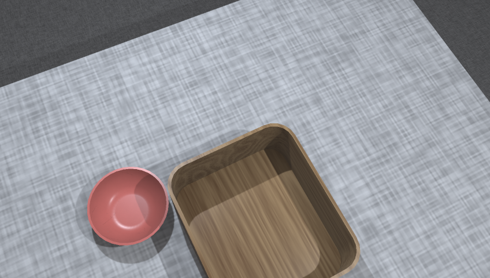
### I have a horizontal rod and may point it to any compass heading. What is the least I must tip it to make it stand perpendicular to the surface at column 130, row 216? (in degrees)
90

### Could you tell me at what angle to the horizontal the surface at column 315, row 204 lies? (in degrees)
89

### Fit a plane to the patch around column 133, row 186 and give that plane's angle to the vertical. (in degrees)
55

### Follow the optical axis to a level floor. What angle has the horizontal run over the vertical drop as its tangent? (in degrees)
23

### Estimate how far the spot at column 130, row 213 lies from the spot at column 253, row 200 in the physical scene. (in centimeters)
17.1

